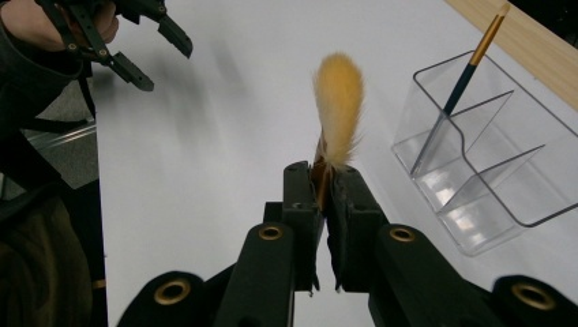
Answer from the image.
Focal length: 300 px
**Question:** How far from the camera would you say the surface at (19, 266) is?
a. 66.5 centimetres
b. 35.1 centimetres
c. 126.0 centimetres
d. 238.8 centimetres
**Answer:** b. 35.1 centimetres

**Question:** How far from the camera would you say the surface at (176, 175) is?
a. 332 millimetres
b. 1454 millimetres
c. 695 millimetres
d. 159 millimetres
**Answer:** a. 332 millimetres

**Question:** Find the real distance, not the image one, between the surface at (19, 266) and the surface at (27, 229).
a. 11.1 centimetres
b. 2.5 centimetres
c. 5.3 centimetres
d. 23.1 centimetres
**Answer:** c. 5.3 centimetres

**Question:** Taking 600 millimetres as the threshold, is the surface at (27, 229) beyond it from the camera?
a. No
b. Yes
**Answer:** a. No

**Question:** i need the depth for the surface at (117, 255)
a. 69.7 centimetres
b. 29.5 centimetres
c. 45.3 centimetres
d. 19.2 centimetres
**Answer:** b. 29.5 centimetres

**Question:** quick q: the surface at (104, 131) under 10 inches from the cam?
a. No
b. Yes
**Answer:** a. No

